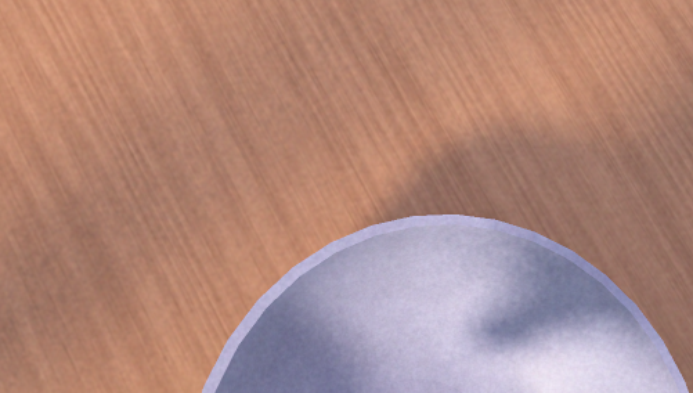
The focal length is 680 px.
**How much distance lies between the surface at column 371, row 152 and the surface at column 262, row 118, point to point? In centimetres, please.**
4.1 centimetres

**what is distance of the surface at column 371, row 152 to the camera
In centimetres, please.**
24.7 centimetres

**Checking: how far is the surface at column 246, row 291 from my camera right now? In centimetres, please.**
22.4 centimetres

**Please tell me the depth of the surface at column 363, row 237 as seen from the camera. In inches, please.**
7.2 inches

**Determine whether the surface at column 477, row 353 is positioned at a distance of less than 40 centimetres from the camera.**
yes

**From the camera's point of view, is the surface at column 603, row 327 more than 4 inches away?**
yes

